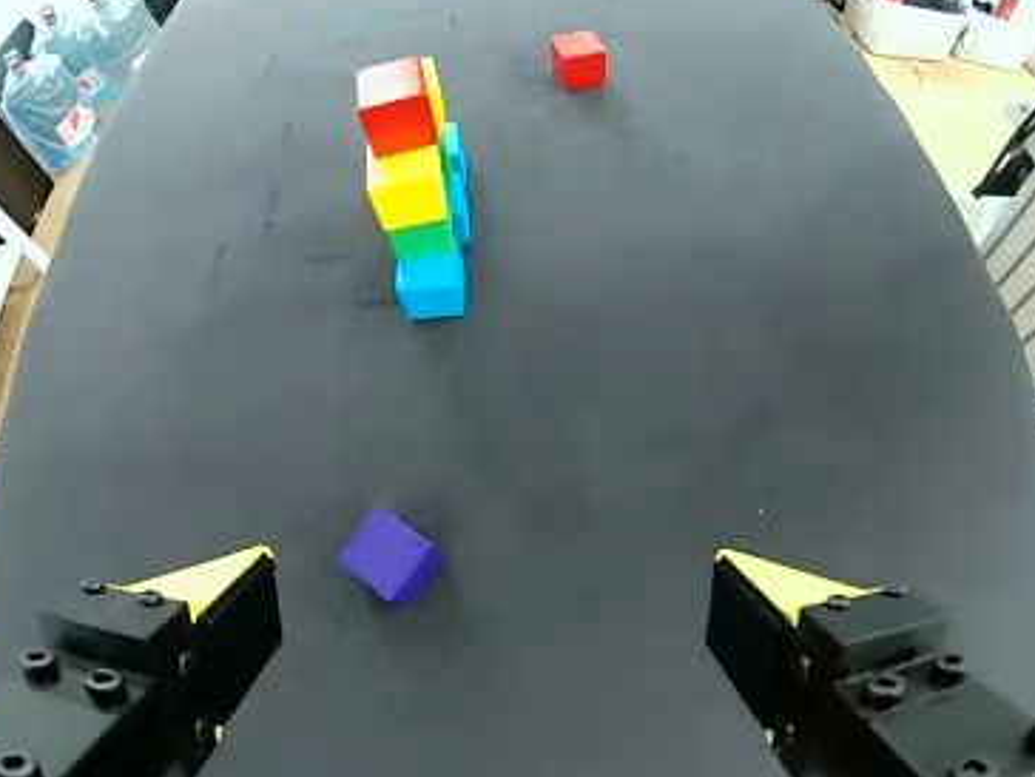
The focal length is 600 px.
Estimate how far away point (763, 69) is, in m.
0.39
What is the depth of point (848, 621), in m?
0.07
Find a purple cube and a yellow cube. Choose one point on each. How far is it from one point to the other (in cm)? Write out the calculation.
Purple cube: at (390, 556), depth ≈ 23.5 cm
Yellow cube: at (402, 183), depth ≈ 25.1 cm
Gap across the image ≈ 15.8 cm
Depth gap = 25.1 - 23.5 = 1.6 cm
Distance = √(gap across the image² + depth gap²) = √(15.8² + 1.6²) = 15.9 cm
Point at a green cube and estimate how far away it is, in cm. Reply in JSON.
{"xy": [427, 240], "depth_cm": 28.5}
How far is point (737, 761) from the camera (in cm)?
19.6
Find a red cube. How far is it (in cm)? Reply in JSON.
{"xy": [396, 115], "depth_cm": 23.8}
